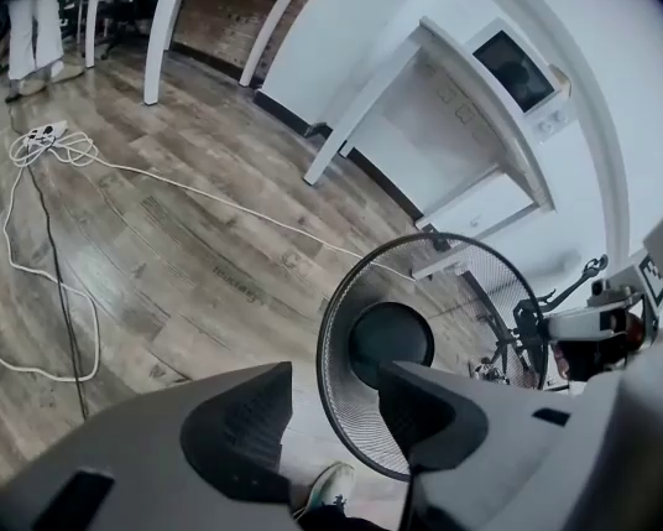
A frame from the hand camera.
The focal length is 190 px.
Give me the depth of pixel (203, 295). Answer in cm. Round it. 42
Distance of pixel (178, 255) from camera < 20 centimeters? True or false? false
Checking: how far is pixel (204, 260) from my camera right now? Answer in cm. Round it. 46
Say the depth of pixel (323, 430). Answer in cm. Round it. 41
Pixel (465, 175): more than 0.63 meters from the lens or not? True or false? true
